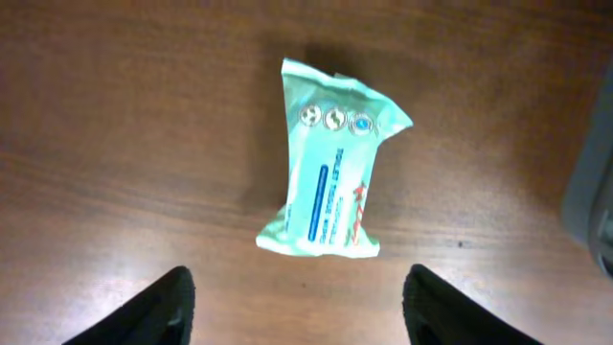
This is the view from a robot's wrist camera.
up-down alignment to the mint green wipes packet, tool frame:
up by 0.025 m
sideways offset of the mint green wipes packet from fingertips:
right by 0.020 m
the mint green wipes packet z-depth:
0.168 m
